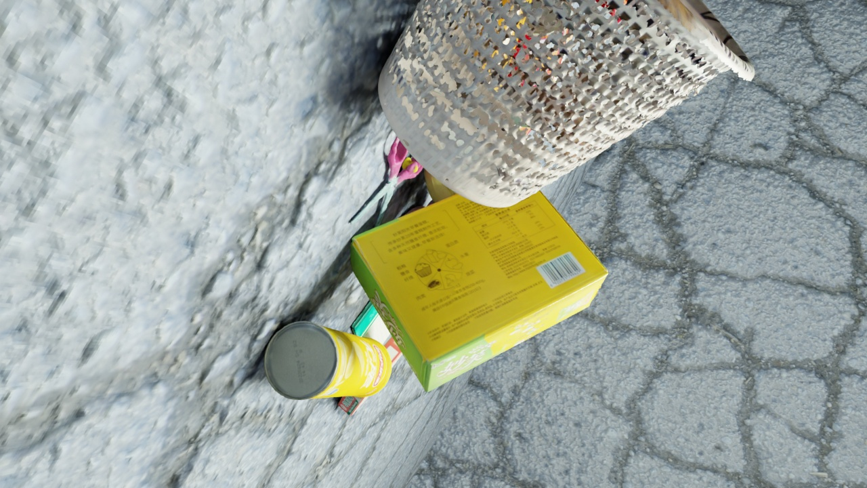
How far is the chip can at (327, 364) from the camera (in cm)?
64.6
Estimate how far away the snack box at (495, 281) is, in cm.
63.1
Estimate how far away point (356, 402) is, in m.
0.819
